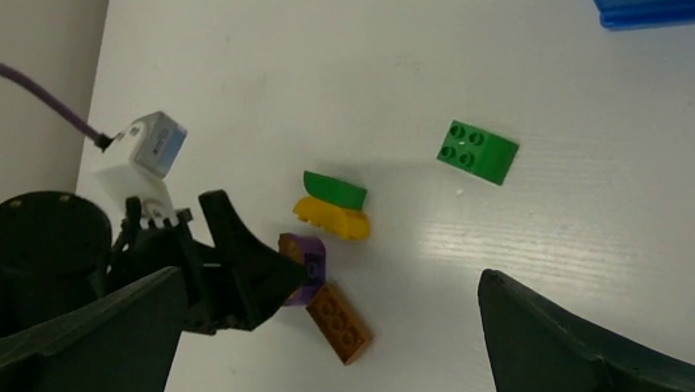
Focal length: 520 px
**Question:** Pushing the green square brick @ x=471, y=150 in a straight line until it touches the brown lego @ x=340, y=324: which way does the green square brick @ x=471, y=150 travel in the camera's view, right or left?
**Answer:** left

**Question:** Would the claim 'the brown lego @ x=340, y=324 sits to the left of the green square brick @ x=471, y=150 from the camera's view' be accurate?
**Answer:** yes

